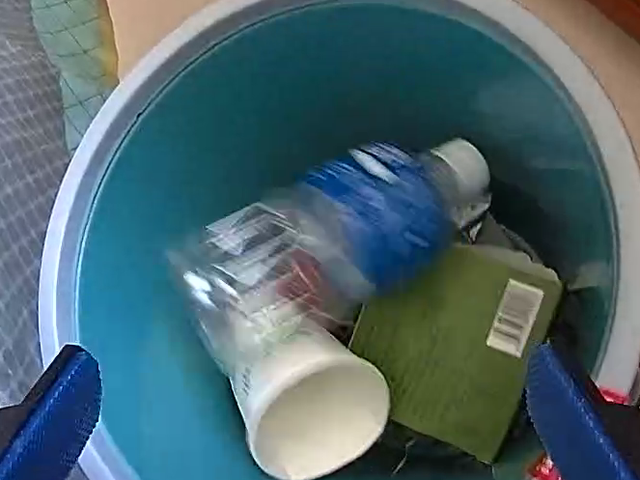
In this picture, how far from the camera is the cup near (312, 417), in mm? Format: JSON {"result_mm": 261}
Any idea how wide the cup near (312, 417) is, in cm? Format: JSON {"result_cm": 6.8}
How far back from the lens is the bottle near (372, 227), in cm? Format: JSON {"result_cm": 26.4}
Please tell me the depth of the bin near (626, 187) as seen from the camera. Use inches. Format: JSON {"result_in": 6.1}
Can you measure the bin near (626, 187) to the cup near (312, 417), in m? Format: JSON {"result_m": 0.175}
